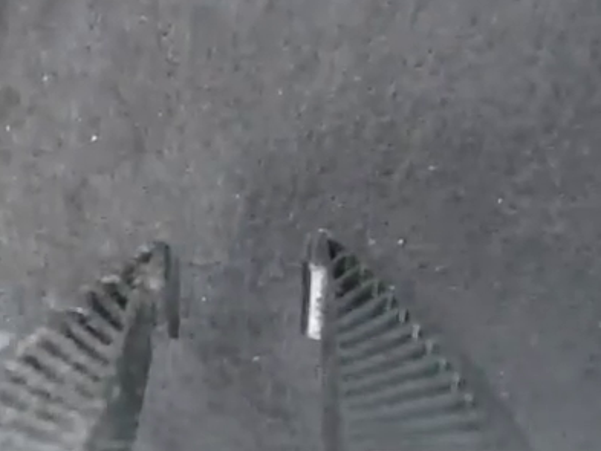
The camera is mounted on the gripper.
What distance is there between the surface at <5, 170> and the surface at <341, 153>?
=> 3 inches
I'd like the distance from the camera to the surface at <139, 83>.
=> 5 inches
Tell me how far into the scene the surface at <341, 153> sits, measured from the camera.
=> 6 inches
How long would a straight line from the surface at <557, 450> to the surface at <436, 45> be?
=> 4 inches
